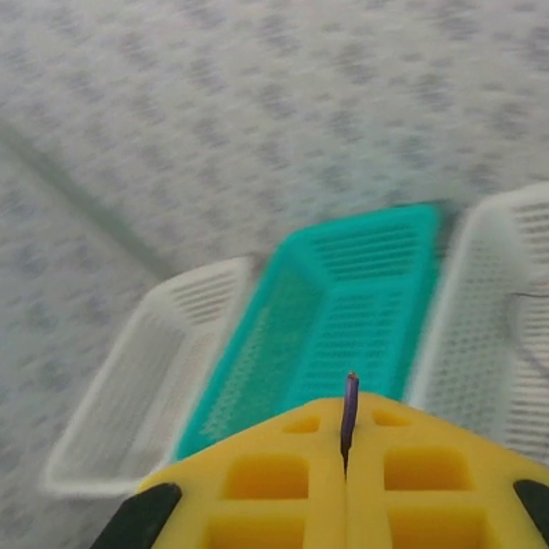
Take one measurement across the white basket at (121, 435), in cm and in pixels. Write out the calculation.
Actual size: about 36.1 cm
Edges: (86, 497), (222, 261)
Apparent size = sqrt((222 - 86)^2 + (497 - 261)^2) = 272 px
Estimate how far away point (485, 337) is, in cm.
54.5
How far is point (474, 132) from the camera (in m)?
0.590
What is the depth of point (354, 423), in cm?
7.8
